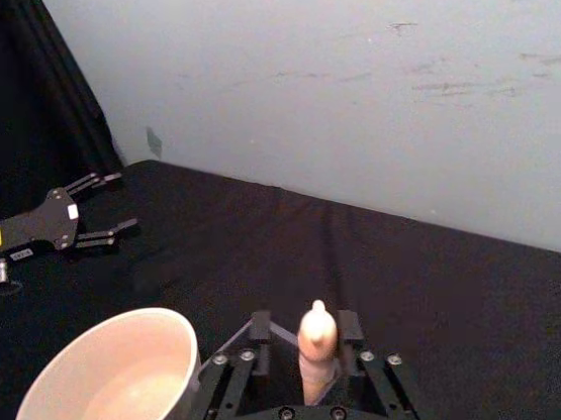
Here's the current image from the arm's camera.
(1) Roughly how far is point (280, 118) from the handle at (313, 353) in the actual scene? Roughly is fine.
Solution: 43 cm
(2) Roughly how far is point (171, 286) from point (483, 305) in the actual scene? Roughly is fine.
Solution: 34 cm
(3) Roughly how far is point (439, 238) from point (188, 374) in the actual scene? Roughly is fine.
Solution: 29 cm
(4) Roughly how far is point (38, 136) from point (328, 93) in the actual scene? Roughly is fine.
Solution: 79 cm
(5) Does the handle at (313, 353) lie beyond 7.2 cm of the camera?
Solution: Yep
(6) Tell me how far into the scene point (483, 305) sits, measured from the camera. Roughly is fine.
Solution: 34 cm
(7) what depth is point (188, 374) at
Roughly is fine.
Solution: 27 cm
